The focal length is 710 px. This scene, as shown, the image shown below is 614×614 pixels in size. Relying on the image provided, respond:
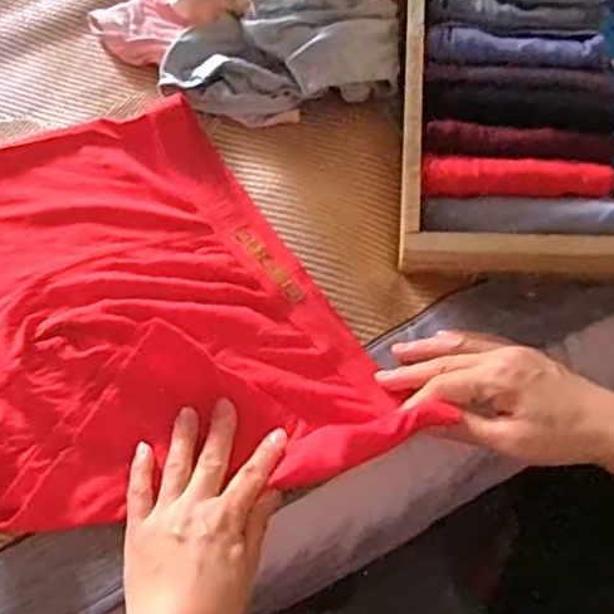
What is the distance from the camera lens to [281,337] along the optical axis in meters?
0.535

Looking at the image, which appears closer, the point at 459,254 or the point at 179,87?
the point at 459,254

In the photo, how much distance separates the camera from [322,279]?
56.2cm

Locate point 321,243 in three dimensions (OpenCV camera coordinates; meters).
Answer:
(0.011, -0.052, 0.574)

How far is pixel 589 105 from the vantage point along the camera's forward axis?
0.551m

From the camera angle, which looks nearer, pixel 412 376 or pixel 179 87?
pixel 412 376

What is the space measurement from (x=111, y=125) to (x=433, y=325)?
0.316 meters

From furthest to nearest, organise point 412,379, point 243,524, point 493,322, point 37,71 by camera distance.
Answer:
1. point 37,71
2. point 493,322
3. point 412,379
4. point 243,524

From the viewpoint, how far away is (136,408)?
50.5 centimetres

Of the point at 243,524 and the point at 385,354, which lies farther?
the point at 385,354

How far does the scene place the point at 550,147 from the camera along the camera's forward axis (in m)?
0.537

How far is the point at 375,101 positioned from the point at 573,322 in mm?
245

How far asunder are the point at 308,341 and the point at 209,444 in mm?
105

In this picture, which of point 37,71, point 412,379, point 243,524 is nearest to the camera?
point 243,524

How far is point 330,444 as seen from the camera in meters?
0.476

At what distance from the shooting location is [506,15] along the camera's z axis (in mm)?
561

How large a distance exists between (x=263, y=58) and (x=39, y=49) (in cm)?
21.8

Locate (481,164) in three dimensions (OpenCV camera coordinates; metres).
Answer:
(0.125, -0.105, 0.526)

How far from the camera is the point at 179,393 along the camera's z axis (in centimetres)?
51.3

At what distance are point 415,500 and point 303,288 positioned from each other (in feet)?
0.574

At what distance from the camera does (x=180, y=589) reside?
42.4cm

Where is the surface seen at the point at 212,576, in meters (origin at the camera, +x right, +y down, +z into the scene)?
(-0.057, 0.159, 0.429)

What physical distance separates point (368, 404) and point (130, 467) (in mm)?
175
